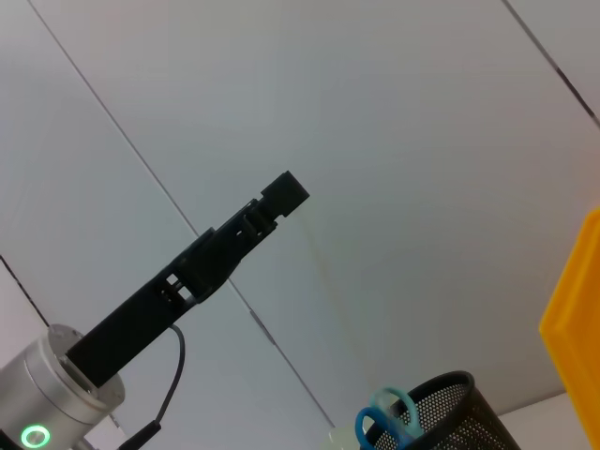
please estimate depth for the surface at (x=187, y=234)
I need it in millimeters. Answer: about 657 mm
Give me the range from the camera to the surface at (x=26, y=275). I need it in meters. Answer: about 0.874 m
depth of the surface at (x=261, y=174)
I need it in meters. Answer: about 0.572 m
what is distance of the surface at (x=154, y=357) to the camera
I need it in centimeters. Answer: about 77.6 cm
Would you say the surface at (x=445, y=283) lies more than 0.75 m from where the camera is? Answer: no
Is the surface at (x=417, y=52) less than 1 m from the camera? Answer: yes
